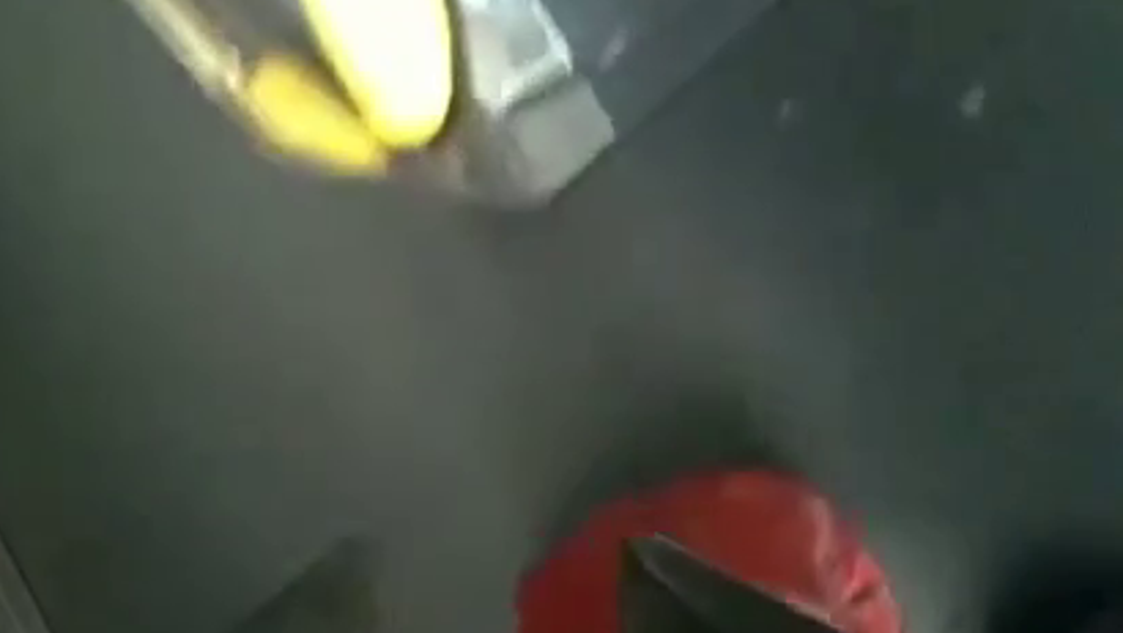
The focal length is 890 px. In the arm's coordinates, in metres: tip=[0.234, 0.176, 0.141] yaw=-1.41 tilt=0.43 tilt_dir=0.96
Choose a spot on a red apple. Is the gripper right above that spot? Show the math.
Red apple: at (735, 532)
Going straight down, the gripper lands at: (643, 455)
Offset right in the picture ≈ 0.026 m
Offset up in the picture ≈ -0.009 m
Picture right, in the arm's axes = (cos(yaw), sin(yaw)) = (cos(-1.41), sin(-1.41)) = (0.160, -0.987)
Picture up, in the arm's axes = (-sin(yaw), cos(yaw)) = (0.987, 0.160)
Move = offset right * picture right + offset up * picture up = 0.026 * (0.160, -0.987) + (-0.009) * (0.987, 0.160) = (-0.005, -0.027) m
Goal = tip + move = (0.234, 0.176) + (-0.005, -0.027) = (0.229, 0.149) m
Distance to move = sqrt((-0.005)^2 + (-0.027)^2) = 0.027 m
Lined up (within 0.02 m)? 0.027 >= 0.02, so no
